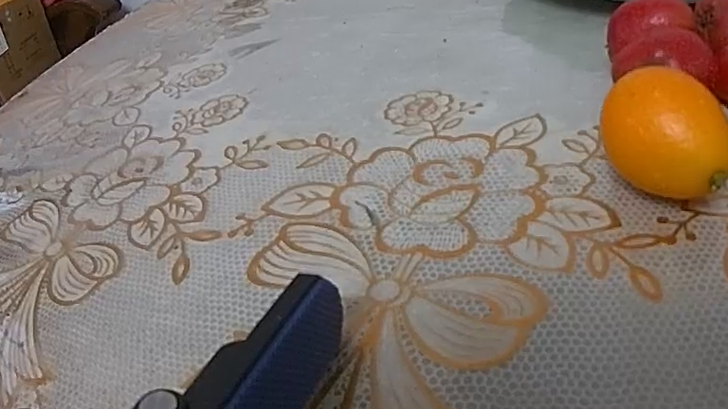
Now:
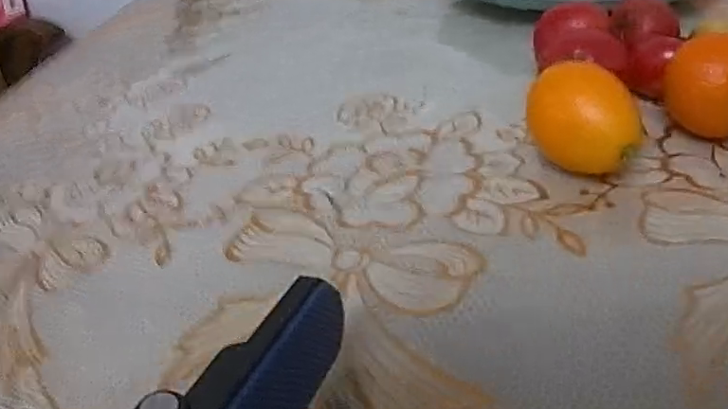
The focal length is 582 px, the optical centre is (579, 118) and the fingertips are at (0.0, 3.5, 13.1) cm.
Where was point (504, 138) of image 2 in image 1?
[572, 149]
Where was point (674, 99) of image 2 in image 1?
out of view
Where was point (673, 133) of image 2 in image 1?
out of view
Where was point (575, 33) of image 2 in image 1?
[656, 31]
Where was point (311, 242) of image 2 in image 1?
[344, 266]
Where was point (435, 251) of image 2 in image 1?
[487, 287]
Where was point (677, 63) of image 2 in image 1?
out of view
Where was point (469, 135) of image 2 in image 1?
[532, 143]
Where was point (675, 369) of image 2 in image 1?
out of view
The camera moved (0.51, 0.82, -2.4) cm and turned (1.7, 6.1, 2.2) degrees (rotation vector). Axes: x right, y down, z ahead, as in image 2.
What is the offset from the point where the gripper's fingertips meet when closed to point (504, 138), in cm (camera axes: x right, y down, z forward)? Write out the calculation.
Match in image 1: (572, 149)
Lens distortion: small
Without the rotation = (572, 149) rotated by (-1.7, -6.1, -2.2) degrees = (511, 168)
Shift in y = 168 - 138 = 30 px
Pixels from centre = 168 - 118 = 50 px
Depth = (focal length * move down - pixels from centre * move ahead) / shift = (582 * 0.82 - 50 * (-2.4)) / 30 = (477.24 - (-120)) / 30 = 597.24 / 30 = 19.9 cm
Right of the camera = (x - centre x) * depth / focal length = (504 - 579) * 19.9 / 582 = -2.6 cm
Down from the camera = (y - centre y) * depth / focal length = (138 - 118) * 19.9 / 582 = 0.7 cm
Offset = (right, down, depth) - fingertips = (-2.6, 0.7, 19.9) - (0.0, 3.5, 13.1) = (-2.6, -2.8, 6.8) cm
Between the fingers? no
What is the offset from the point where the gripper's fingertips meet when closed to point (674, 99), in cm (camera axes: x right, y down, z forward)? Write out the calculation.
Match in image 1: out of view, so can't triangulate
Depth by eye: about 19.1 cm
Right of the camera = (x - centre x) * depth / focal length = (674 - 579) * 19.1 / 582 = 3.1 cm
Down from the camera = (y - centre y) * depth / focal length = (99 - 118) * 19.1 / 582 = -0.6 cm
Offset = (right, down, depth) - fingertips = (3.1, -0.6, 19.1) - (0.0, 3.5, 13.1) = (3.1, -4.1, 6.0) cm
Between the fingers? no
